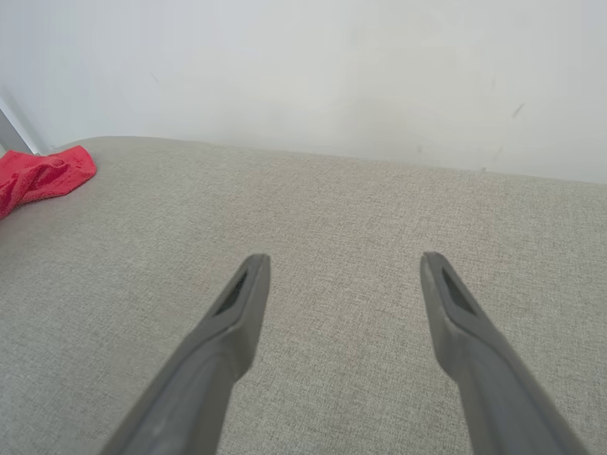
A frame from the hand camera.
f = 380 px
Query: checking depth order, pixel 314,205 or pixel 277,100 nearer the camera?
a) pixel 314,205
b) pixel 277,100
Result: a)
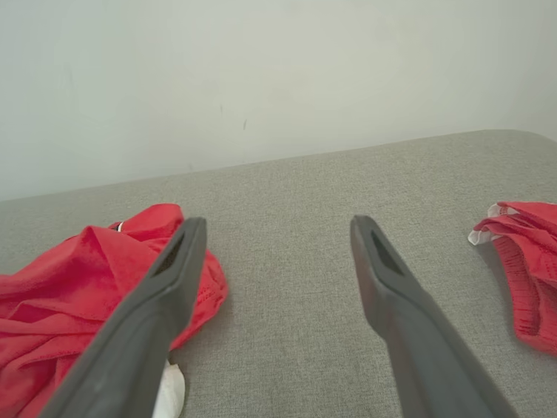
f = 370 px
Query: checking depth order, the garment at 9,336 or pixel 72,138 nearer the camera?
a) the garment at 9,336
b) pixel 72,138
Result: a)
